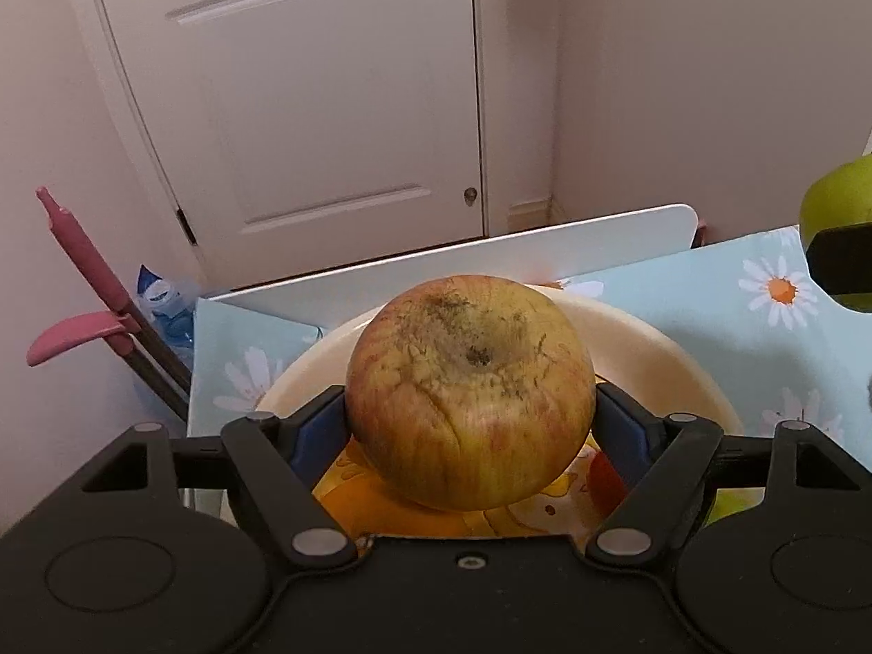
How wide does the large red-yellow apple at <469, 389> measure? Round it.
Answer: Something like 6 cm.
